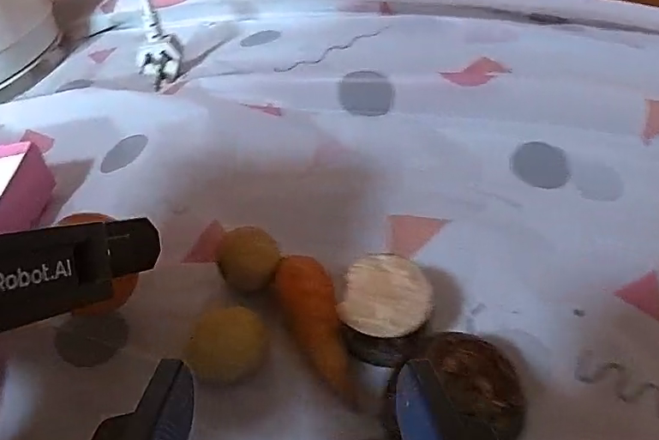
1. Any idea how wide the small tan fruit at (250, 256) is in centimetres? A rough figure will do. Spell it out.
two centimetres
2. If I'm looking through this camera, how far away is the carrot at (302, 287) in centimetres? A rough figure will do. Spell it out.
eighteen centimetres
